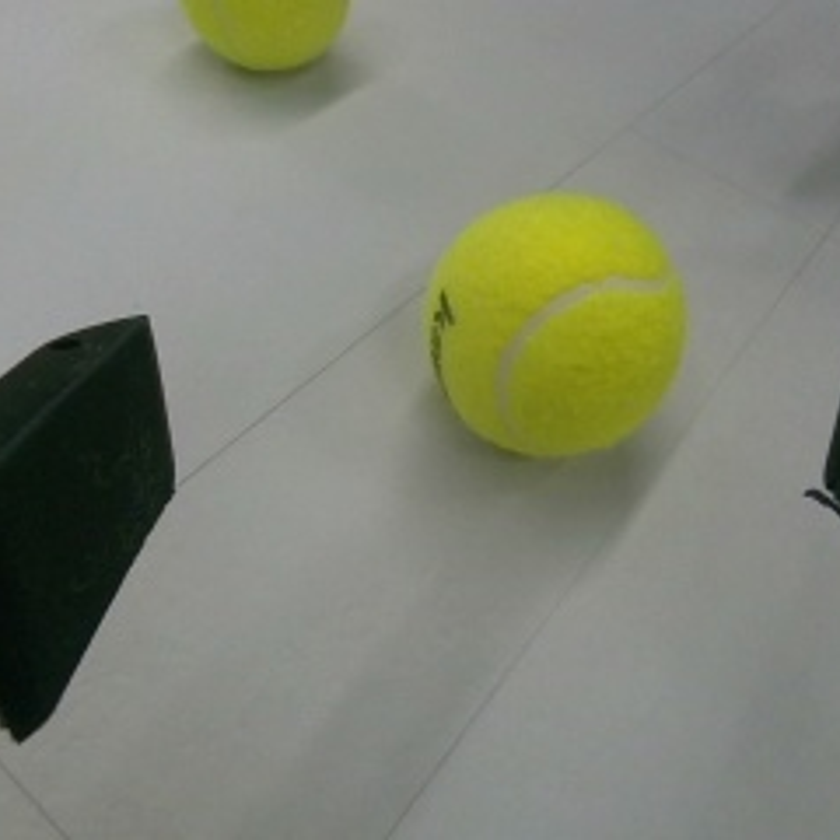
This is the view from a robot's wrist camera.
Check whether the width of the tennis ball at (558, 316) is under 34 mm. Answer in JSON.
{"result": false}
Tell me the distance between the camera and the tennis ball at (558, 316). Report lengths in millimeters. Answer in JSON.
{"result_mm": 166}
